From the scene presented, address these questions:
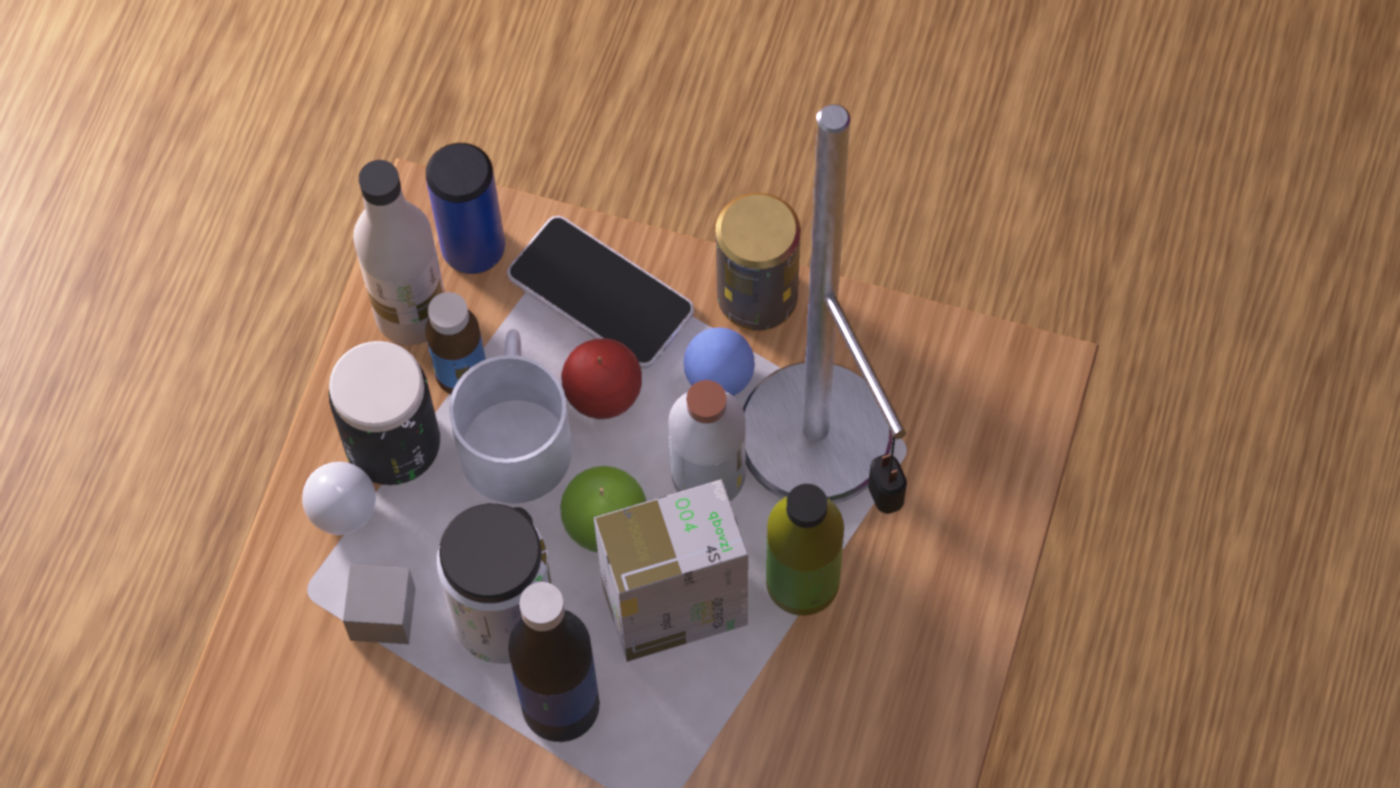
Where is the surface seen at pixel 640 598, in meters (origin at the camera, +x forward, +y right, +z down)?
(2.104, -0.043, 0.149)

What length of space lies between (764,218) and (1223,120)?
1.027 metres

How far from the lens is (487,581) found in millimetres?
2095

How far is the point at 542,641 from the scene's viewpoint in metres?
2.027

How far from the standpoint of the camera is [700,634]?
2.218 metres

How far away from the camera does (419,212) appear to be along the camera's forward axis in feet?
7.254

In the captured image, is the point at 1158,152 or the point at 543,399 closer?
the point at 543,399

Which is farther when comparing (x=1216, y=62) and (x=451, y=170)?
(x=1216, y=62)

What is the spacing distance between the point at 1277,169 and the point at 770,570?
3.692ft

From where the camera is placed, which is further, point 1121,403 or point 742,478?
point 1121,403

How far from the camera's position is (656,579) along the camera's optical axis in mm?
2085

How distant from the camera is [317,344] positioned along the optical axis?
9.912 ft

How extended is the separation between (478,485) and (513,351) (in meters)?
0.110

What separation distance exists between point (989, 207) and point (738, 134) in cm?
28.2

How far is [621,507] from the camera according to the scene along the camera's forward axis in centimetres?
221.1

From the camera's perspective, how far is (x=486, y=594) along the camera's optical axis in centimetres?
209.1

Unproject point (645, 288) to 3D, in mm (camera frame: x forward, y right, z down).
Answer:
(2342, -44, -86)
